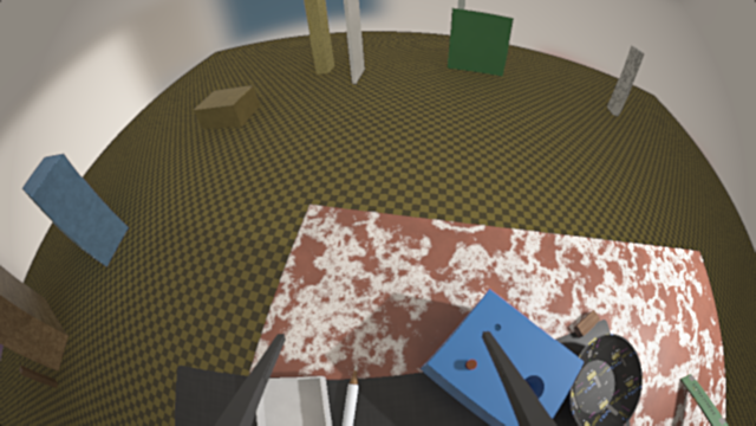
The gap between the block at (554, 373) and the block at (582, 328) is 2.6 inches.
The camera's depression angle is 52°.
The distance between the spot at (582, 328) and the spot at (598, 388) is 3.8 inches.
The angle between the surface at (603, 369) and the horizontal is 1°.
